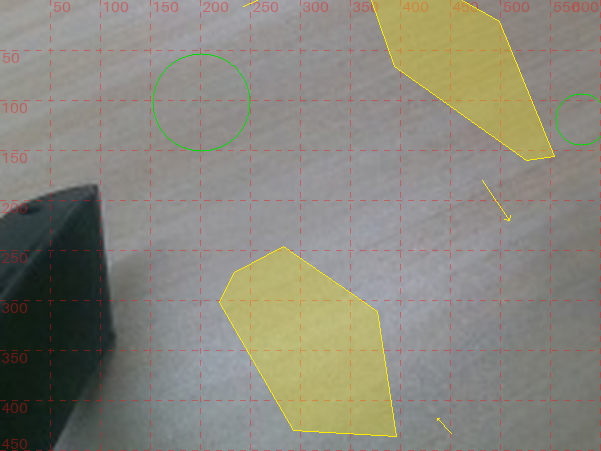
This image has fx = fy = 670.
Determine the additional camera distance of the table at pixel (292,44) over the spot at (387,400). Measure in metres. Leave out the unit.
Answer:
0.029
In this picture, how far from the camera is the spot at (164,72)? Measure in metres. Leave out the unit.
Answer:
0.131
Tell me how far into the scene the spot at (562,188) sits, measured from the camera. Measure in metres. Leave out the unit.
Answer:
0.121
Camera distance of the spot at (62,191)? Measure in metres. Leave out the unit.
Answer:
0.088
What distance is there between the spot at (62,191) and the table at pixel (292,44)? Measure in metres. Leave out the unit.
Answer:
0.064
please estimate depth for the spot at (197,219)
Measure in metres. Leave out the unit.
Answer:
0.117
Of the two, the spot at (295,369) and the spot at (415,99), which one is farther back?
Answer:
spot at (415,99)
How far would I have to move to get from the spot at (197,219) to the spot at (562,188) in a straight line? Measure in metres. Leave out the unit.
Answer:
0.066
